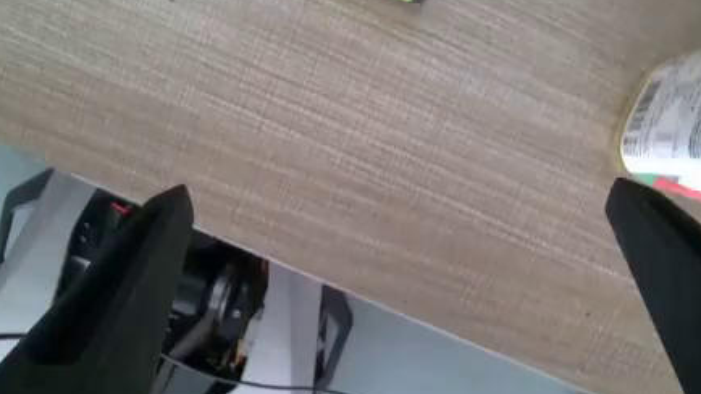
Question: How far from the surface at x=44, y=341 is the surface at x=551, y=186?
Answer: 10.0in.

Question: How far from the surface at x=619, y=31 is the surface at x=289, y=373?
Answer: 28.0in.

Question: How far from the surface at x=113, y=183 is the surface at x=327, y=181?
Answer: 4.6in.

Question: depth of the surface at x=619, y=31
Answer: 10.7in.

